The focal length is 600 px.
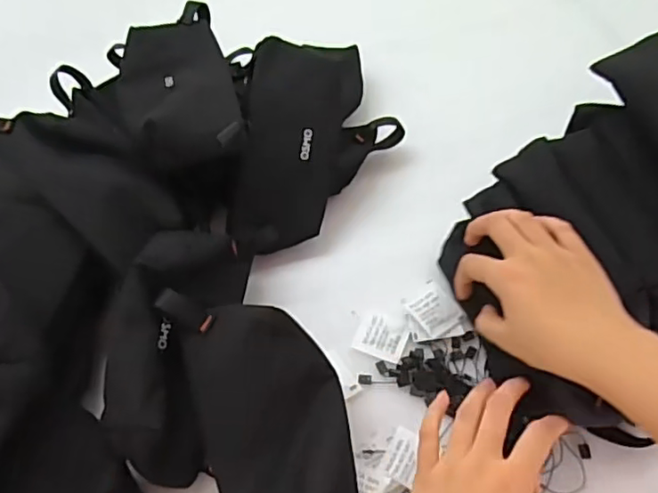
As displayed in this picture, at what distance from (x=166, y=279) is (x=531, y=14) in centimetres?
62.0

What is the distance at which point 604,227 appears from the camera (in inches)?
17.24

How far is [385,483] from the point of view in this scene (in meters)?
0.42

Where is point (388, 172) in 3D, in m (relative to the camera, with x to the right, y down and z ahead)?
(0.059, -0.073, 0.589)

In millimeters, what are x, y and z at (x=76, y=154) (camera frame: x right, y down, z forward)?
(-206, -75, 490)

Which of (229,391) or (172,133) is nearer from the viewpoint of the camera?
(229,391)

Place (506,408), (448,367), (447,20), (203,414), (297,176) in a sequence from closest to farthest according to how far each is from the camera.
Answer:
(506,408)
(203,414)
(448,367)
(297,176)
(447,20)

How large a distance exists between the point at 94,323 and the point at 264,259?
14.8 centimetres

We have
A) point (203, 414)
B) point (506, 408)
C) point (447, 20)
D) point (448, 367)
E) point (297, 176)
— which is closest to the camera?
point (506, 408)

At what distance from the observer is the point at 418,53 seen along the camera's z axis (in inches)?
29.11

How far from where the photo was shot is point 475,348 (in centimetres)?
48.1

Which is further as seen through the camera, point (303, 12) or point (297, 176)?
point (303, 12)

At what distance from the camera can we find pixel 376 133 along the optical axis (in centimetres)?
59.2

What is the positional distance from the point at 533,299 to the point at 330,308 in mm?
176

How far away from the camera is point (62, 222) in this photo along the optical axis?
1.528 ft

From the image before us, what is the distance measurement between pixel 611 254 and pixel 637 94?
0.12m

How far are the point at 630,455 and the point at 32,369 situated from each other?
16.56 inches

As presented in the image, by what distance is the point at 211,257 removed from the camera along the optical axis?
18.57 inches

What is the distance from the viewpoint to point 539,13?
78.7 centimetres

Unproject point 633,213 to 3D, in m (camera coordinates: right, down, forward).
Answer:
(0.222, -0.024, 0.437)

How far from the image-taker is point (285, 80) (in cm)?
53.2

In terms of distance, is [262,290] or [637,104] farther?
[262,290]

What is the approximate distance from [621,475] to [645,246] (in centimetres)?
16.2
